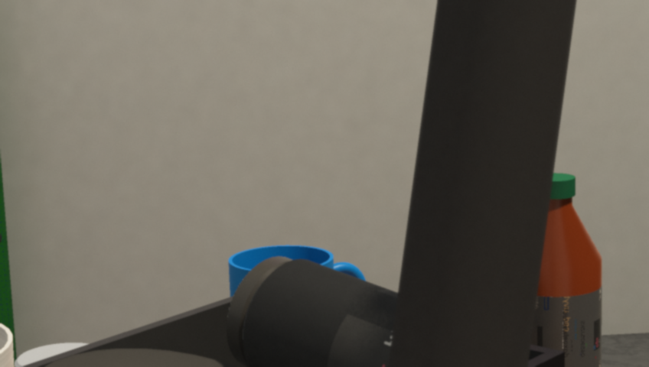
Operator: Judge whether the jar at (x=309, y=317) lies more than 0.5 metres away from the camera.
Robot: yes
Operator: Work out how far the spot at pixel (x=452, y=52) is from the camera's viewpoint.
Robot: 0.54 metres
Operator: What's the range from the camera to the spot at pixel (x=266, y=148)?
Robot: 4.12 metres
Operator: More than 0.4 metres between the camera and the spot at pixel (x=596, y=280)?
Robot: yes
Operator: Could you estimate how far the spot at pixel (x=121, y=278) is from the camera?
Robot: 4.16 metres
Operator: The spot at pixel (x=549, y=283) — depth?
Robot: 1.04 metres
